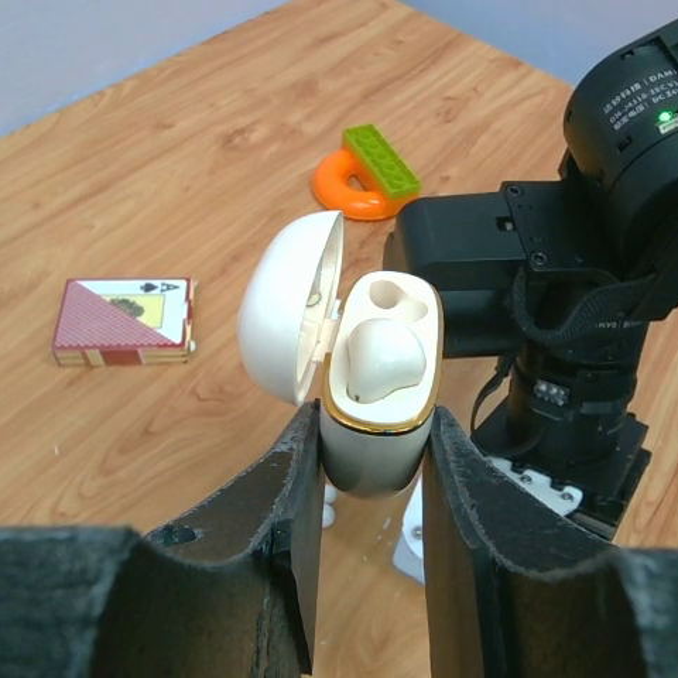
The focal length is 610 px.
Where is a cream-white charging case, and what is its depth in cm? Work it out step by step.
Location: (373, 345)
Edges: (272, 242), (425, 441)
Size in the image = √((425 − 272)² + (441 − 242)²) = 251 px
Physical size ≈ 4.8 cm
Distance = focal length × physical size / size in the image = 610 × 4.8 / 251 = 11.7 cm
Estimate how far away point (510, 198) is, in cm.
24.6
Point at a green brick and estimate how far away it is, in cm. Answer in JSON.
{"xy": [365, 141], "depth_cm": 57.1}
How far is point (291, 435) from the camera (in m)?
0.12
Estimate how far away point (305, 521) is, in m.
0.10
